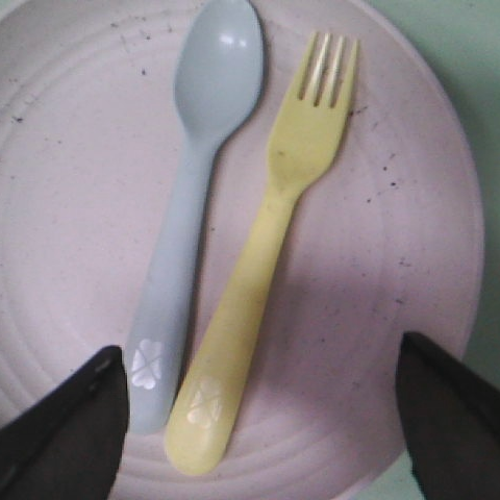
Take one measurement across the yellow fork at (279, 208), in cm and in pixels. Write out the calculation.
Real size ≈ 16.1 cm
Opposite edges: (185, 473), (341, 36)
Apparent size = √((341 − 185)² + (473 − 36)²) = 464 px
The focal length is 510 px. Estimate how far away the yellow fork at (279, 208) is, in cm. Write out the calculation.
Depth = focal length × real size ÷ apparent size = 510 × 16.1 ÷ 464 = 17.7 cm
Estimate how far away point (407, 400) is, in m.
0.109
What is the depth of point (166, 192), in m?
0.194
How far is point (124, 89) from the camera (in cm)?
19.8
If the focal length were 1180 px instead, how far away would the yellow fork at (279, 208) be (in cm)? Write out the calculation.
Depth = focal length × real size ÷ apparent size = 1180 × 16.1 ÷ 464 = 40.9 cm
